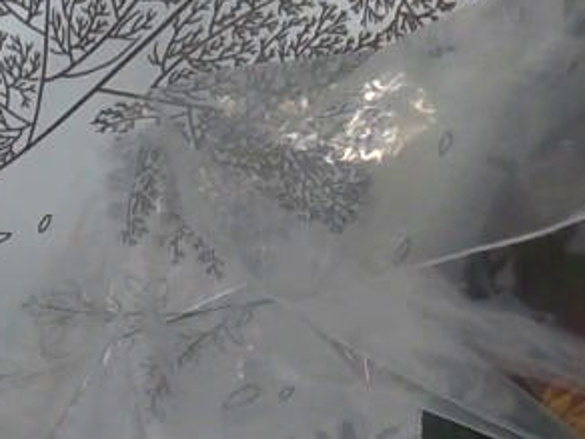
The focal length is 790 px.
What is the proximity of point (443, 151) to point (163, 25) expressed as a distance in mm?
51

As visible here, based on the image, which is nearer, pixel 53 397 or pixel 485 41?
pixel 485 41

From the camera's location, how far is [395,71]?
0.133 m

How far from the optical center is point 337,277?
14.6 cm

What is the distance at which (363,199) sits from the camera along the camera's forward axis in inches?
5.57

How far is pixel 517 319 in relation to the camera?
0.134 m

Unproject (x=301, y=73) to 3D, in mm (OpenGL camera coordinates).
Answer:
(1, 23, -131)

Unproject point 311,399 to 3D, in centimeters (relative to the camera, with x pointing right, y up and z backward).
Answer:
(0.4, -3.7, -16.2)

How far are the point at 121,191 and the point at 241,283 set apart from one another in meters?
0.028

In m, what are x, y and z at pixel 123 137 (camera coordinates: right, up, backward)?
(-0.028, 0.014, -0.131)

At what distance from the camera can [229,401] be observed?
0.160 meters

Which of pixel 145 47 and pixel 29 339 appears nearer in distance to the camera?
pixel 145 47

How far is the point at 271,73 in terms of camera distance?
0.427 ft

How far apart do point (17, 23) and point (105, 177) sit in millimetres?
28

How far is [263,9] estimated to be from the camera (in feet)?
0.412

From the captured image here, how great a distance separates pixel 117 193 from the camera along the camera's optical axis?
135mm

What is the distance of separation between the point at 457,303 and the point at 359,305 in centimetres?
1.8

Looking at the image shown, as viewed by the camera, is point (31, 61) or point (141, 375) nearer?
point (31, 61)

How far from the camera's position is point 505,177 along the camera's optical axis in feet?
0.446

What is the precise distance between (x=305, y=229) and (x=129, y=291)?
34 millimetres

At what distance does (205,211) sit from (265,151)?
0.015m
